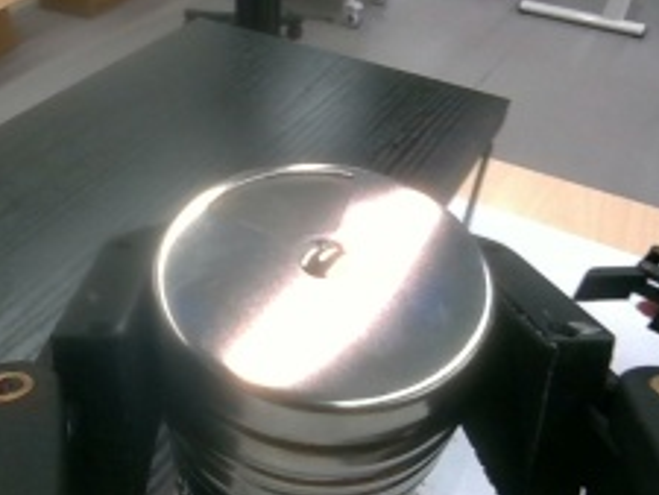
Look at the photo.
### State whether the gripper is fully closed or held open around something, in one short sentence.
The gripper is held open around a shiny metal container.

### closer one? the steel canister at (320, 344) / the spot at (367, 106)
the steel canister at (320, 344)

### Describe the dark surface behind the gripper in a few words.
A black wood-grain tabletop.

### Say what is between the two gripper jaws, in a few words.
A round, shiny metal container.

